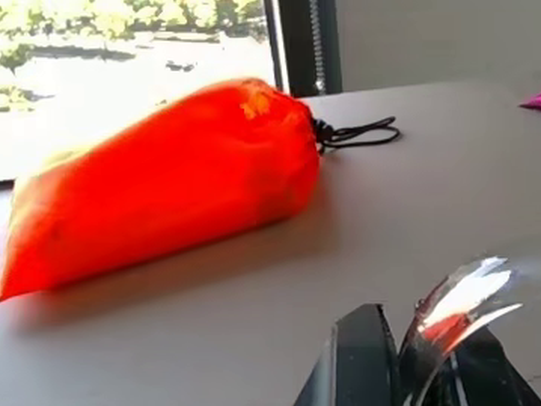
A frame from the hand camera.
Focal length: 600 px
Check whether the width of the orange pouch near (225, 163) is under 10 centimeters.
yes
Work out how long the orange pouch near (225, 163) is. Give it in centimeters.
15.5
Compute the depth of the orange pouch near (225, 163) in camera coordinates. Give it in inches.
11.1
